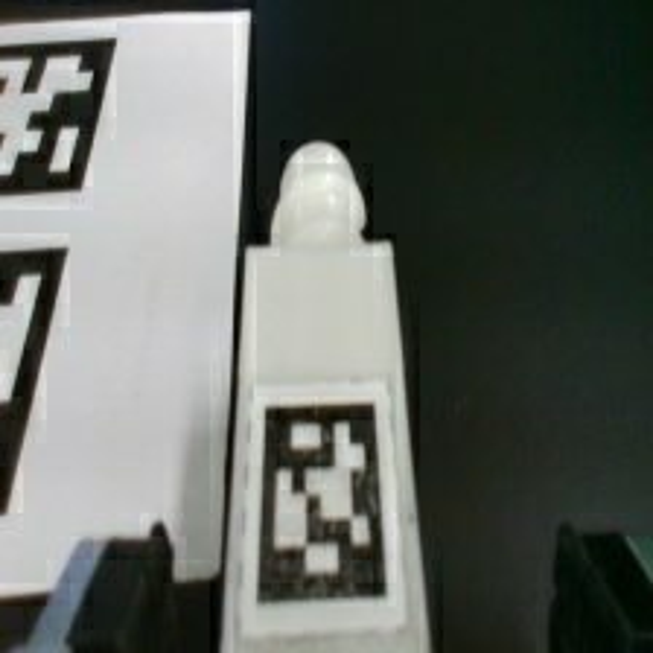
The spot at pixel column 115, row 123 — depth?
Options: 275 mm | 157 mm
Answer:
157 mm
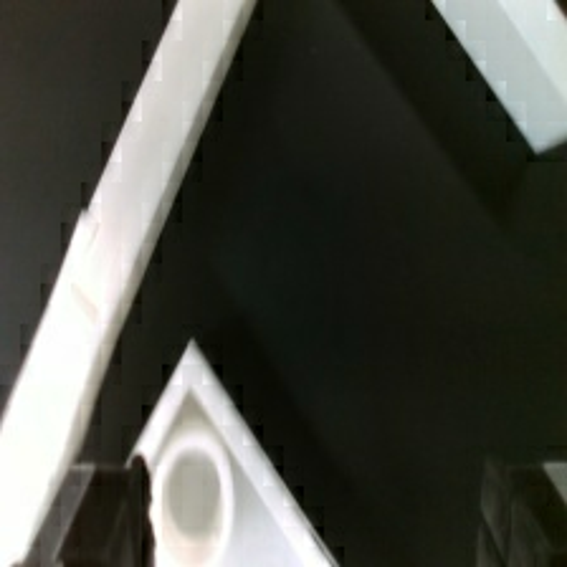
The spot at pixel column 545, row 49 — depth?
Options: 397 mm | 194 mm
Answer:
194 mm
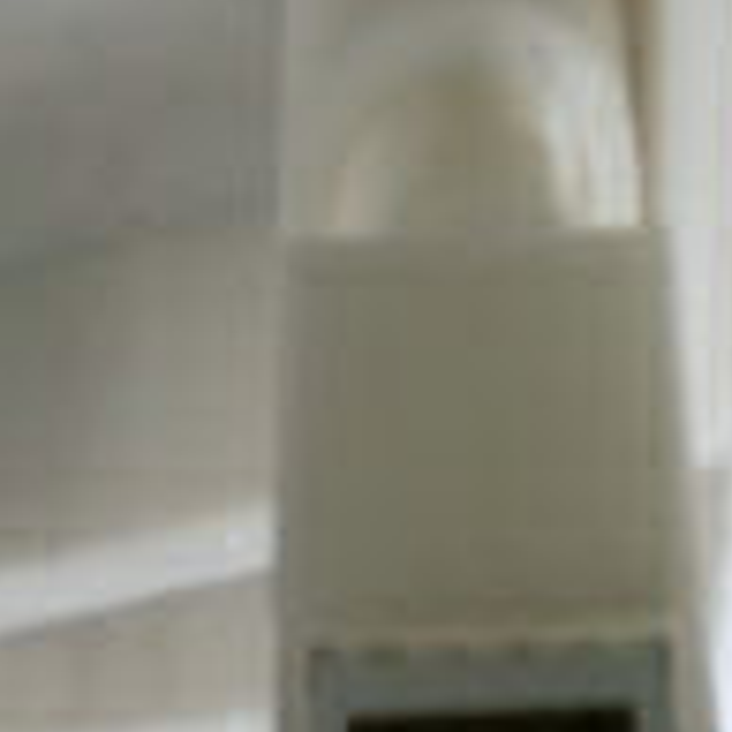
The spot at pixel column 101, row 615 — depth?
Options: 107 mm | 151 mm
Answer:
151 mm
